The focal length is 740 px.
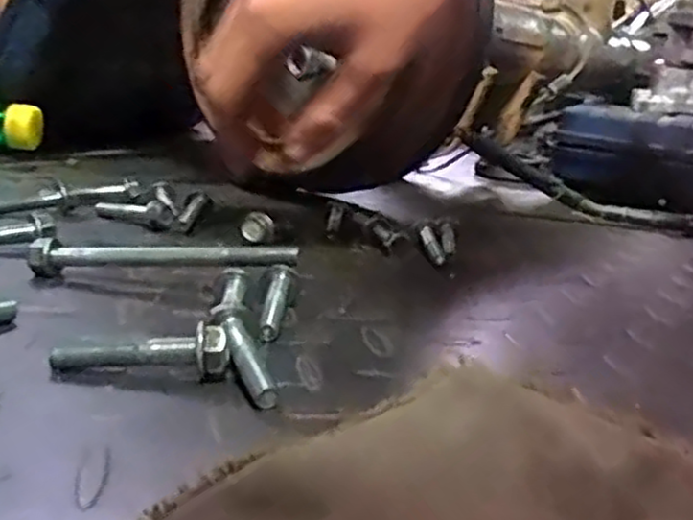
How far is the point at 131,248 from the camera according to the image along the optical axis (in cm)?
29.4

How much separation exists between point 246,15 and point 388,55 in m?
0.062

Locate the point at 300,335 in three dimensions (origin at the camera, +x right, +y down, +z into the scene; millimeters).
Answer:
(-16, 26, 261)

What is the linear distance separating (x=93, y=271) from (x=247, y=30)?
0.391 ft

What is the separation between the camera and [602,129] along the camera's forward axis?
0.693 meters

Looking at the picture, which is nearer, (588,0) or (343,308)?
(343,308)

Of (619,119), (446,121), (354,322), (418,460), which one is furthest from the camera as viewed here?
(619,119)

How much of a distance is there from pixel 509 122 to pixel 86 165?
38.0 centimetres

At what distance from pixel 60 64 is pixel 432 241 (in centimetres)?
34.4

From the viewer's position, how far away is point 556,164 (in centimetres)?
73.9

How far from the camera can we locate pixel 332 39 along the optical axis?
31.3 cm

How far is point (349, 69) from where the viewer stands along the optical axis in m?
0.318

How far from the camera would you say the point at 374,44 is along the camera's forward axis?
314 mm

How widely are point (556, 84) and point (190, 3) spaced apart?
1.172ft

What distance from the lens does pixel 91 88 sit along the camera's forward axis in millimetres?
626

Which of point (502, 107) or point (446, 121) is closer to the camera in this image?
point (446, 121)

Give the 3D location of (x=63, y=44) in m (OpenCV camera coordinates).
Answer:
(-0.206, -0.157, 0.549)

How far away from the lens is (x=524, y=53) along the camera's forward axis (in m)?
0.665

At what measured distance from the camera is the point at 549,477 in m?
0.154

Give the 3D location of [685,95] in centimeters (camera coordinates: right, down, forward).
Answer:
(31.4, -15.2, 67.5)

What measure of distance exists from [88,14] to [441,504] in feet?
1.628

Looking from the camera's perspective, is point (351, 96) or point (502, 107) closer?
point (351, 96)

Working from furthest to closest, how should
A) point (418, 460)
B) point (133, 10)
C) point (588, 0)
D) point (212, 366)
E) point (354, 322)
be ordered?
point (588, 0) > point (133, 10) > point (354, 322) > point (212, 366) > point (418, 460)
